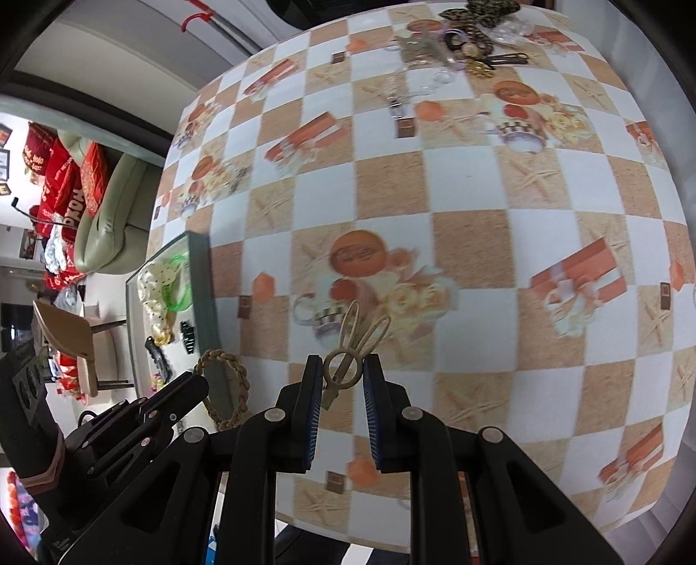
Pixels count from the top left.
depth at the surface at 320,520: 8.5 in
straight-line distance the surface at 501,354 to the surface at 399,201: 5.9 in
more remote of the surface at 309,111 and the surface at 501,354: The surface at 309,111
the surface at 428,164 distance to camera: 8.2 in
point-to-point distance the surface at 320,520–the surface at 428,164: 14.8 in
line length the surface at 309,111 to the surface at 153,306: 12.4 in
